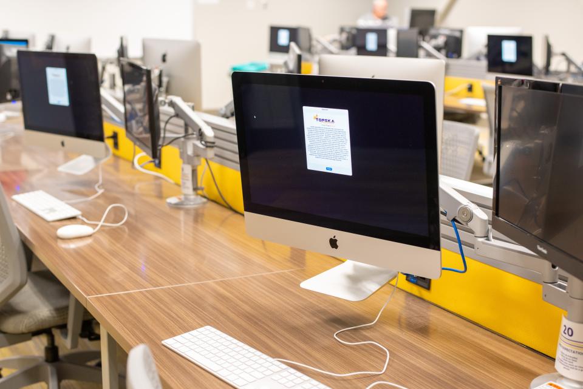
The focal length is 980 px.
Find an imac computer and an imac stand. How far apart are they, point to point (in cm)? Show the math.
Imac computer: at (341, 174), depth ≈ 238.3 cm
Imac stand: at (350, 281), depth ≈ 247.0 cm
Difference in the image plane ≈ 27.0 cm
Depth difference = 247.0 − 238.3 = 8.7 cm
Straight-line distance = √(difference in the image plane² + depth difference²) = √(27.0² + 8.7²) = 28.4 cm
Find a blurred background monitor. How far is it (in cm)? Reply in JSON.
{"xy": [61, 101], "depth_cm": 349.3}
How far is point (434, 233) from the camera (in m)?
2.244
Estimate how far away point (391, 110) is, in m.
2.254
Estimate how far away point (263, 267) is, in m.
2.676
